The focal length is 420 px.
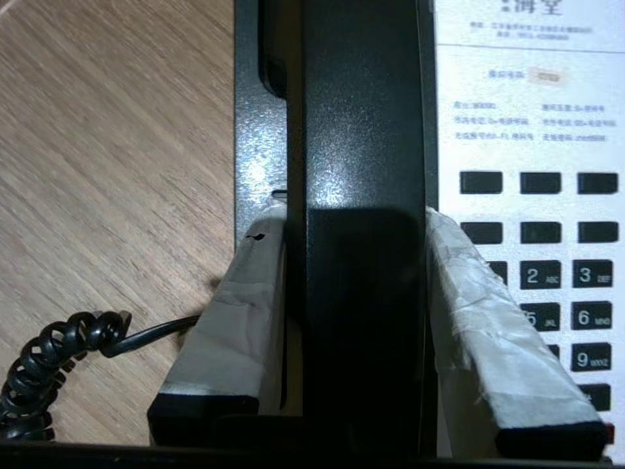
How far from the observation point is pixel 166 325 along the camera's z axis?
0.18m

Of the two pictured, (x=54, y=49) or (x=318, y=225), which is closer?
(x=318, y=225)

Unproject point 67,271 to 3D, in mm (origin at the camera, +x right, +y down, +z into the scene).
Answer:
(-107, 16, 186)

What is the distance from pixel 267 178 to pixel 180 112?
0.06 metres

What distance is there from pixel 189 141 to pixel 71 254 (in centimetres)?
7.2

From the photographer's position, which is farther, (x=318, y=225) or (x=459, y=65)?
(x=459, y=65)

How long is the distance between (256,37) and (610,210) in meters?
0.16

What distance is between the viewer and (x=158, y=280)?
0.622ft

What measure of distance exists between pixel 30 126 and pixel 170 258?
8.6 cm

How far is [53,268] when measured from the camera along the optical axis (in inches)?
7.31

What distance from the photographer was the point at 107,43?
0.20 metres

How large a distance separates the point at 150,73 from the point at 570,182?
0.618 ft

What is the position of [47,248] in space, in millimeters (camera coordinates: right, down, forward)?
(-116, 6, 186)

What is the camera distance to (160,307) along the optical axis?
0.19m

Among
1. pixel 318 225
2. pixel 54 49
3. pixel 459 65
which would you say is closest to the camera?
pixel 318 225

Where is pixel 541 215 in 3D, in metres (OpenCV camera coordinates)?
(0.090, -0.007, 0.165)

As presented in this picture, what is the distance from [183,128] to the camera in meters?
0.20

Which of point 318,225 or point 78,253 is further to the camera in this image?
point 78,253

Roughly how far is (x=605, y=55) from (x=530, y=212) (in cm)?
7.2

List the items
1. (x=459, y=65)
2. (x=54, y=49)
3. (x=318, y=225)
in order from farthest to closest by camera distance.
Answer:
1. (x=54, y=49)
2. (x=459, y=65)
3. (x=318, y=225)

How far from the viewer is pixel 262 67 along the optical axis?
0.18 meters

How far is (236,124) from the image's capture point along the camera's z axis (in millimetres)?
177

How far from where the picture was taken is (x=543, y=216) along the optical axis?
0.17m
